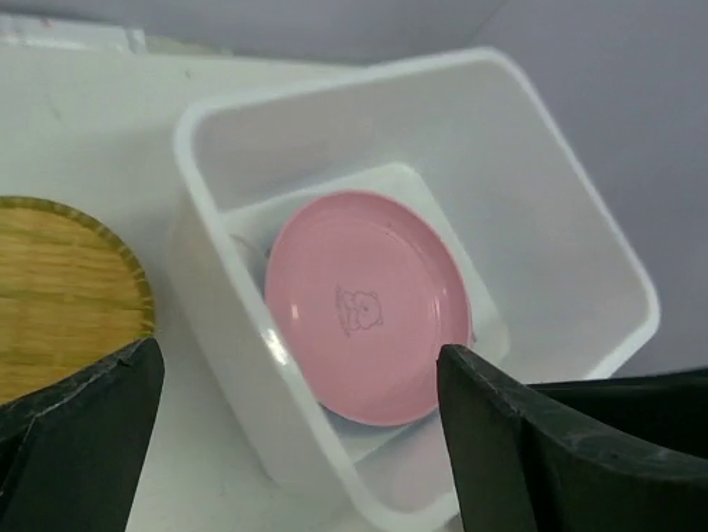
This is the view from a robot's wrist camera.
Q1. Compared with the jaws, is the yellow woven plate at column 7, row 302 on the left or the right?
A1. Left.

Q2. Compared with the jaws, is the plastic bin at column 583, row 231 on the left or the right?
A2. Right.

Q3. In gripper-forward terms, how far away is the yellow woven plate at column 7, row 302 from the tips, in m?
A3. About 0.155 meters.

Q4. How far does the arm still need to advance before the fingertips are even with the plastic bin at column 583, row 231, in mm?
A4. About 267 millimeters.

